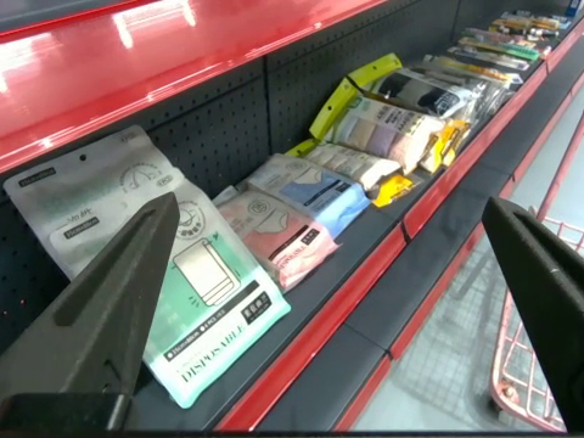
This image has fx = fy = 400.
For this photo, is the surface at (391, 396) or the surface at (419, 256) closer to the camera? surface at (391, 396)
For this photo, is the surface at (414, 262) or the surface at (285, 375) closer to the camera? surface at (285, 375)
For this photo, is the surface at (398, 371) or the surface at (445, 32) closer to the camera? surface at (398, 371)
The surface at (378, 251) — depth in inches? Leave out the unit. 24.7
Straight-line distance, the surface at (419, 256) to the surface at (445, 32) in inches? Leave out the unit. 26.1
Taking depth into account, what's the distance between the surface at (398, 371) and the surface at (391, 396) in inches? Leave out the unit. 2.6
